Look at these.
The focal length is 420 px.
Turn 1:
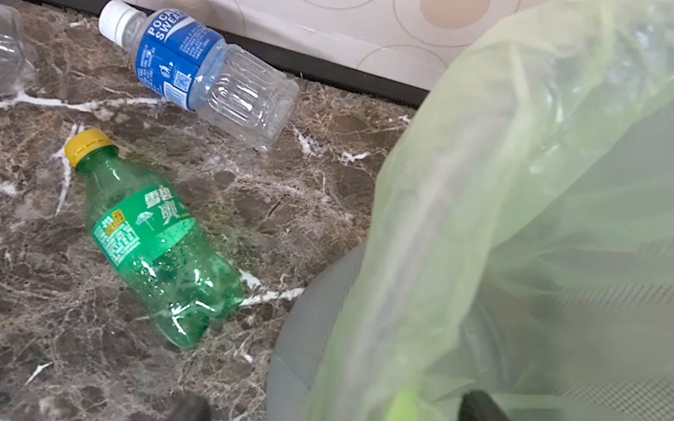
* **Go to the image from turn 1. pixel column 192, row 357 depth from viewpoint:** 32.4 cm
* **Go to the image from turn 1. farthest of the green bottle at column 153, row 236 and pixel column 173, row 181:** pixel column 173, row 181
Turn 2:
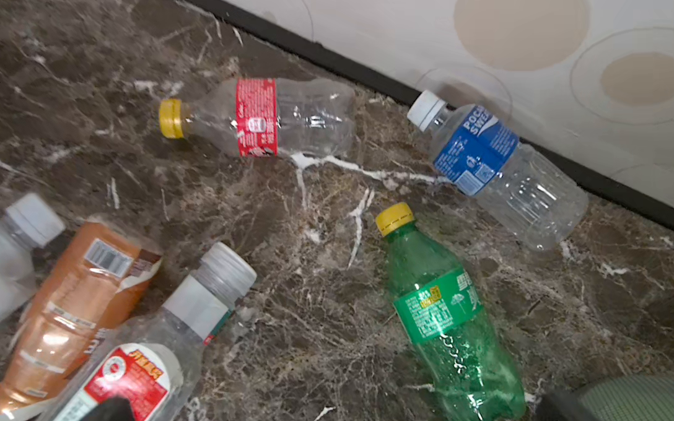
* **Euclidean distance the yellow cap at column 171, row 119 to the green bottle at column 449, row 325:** 25.5 cm
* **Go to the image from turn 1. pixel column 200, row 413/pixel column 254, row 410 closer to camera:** pixel column 200, row 413
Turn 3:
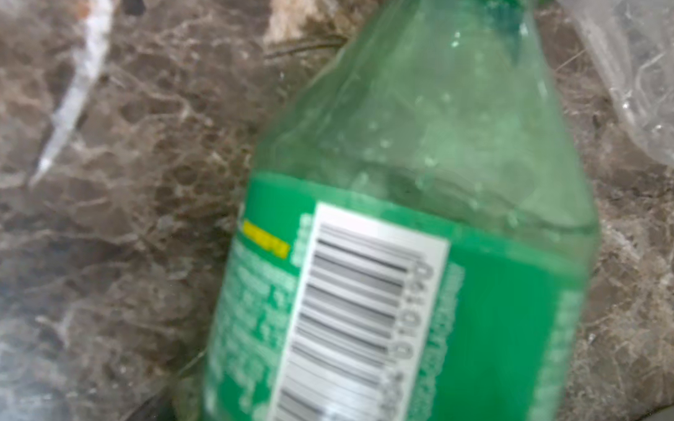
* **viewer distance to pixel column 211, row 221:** 9.8 cm
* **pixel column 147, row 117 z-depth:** 8.8 cm
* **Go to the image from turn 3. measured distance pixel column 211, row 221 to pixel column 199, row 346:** 2.9 cm
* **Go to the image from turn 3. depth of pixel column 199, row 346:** 10.2 cm
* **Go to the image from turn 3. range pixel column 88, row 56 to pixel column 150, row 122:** 1.7 cm
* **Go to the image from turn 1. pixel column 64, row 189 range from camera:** 32.3 cm
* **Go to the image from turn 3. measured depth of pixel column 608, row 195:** 14.8 cm
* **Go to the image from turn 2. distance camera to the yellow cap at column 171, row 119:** 32.7 cm
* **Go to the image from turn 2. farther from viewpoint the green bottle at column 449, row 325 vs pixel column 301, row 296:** pixel column 301, row 296
